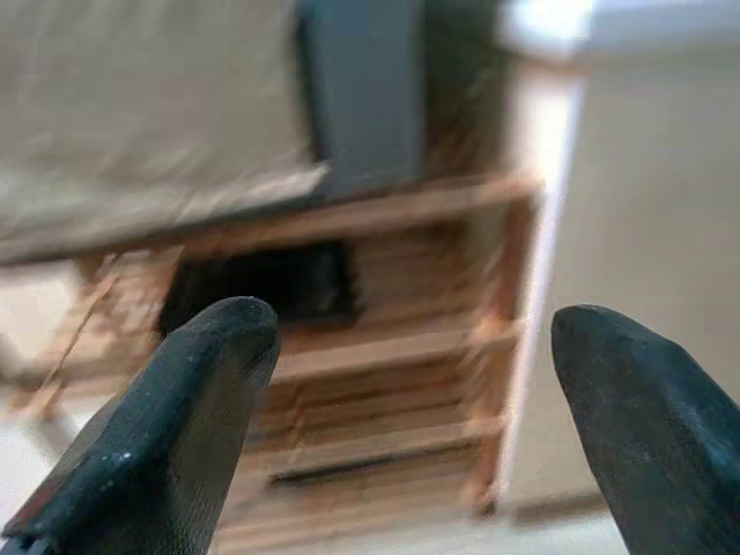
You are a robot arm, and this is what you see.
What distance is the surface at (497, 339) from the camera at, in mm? 646 millimetres
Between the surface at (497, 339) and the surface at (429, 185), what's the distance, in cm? 27 centimetres
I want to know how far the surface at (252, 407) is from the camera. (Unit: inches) 4 inches
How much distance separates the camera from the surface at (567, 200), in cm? 46 centimetres
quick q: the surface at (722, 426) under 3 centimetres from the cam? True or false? False
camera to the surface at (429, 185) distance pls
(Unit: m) 0.49 metres
